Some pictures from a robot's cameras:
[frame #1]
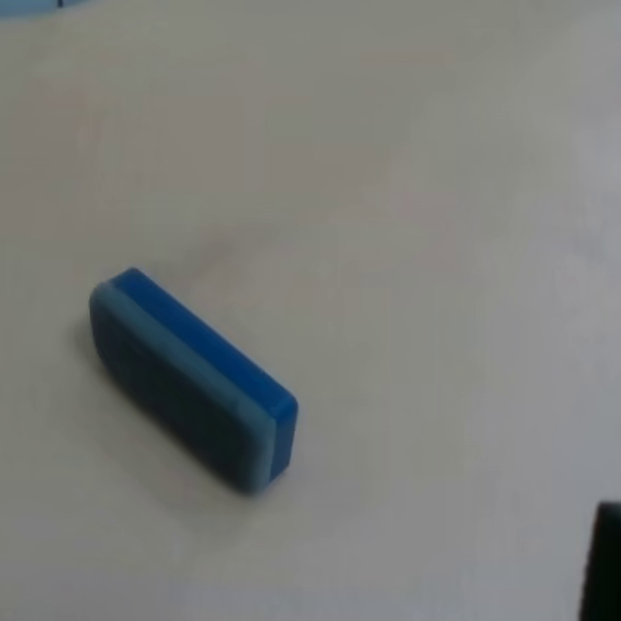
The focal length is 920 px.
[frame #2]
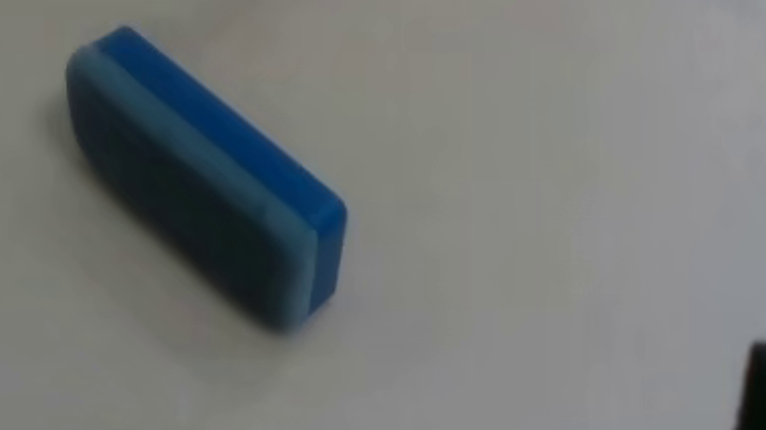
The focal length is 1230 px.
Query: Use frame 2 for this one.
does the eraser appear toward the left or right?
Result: left
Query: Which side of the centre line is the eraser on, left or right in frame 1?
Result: left
